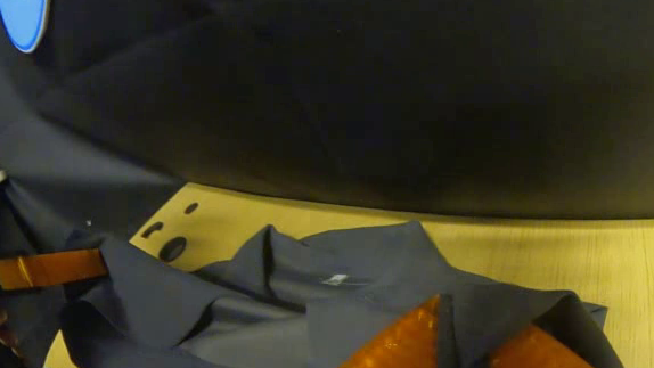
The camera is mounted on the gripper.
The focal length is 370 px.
**Please tell me the depth of point column 392, row 258 as seen from the camera. [millimetres]**
Around 315 mm.

**Please tell me the depth of point column 547, row 15 as seen from the camera. [millimetres]**
Around 105 mm.

**Please tell me the depth of point column 286, row 281 as seen from the camera. [millimetres]**
Around 344 mm.

**Please tell me the depth of point column 375, row 269 as seen from the camera. [millimetres]**
Around 317 mm.

**Please tell me the depth of point column 251, row 179 as seen from the camera. [millimetres]**
Around 428 mm.

**Please tell me the depth of point column 508, row 177 as seen from the camera. [millimetres]**
Around 223 mm.

**What's the distance from my viewpoint to point column 240, row 201 in millimetres?**
It's roughly 523 mm from the lens.

**Judging from the image, how far is point column 392, row 258 from point column 547, row 15 in millimetres?**
Straight line: 258 mm.

